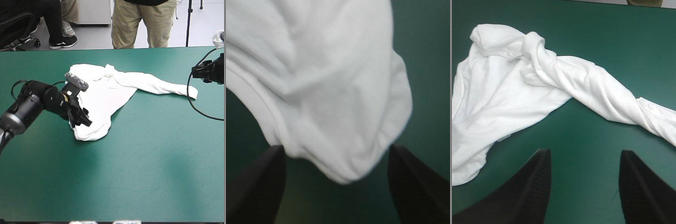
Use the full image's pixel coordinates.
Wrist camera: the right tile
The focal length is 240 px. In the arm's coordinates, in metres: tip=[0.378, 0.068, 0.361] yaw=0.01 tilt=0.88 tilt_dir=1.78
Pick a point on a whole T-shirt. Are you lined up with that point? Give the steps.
Whole T-shirt: pixel (501, 95)
Spot straight below the gripper: (625, 211)
Gap right in the picture ≈ -0.238 m
Gap up in the picture ≈ 0.218 m
Picture right, in the arm's axes = (cos(yaw), sin(yaw)) = (cos(0.01), sin(0.01)) = (1.000, 0.010)
Picture up, in the arm's axes = (-sin(yaw), cos(yaw)) = (-0.010, 1.000)
Move = gap right · picture right + gap up · picture up = -0.238 · (1.000, 0.010) + 0.218 · (-0.010, 1.000) = (-0.240, 0.216) m
Target = tip + move = (0.378, 0.068) + (-0.240, 0.216) = (0.138, 0.284) m
Length of the move = √((-0.240)² + 0.216²) = 0.323 m
Lined up (within 0.02 m)? 0.323 ≥ 0.02, so no
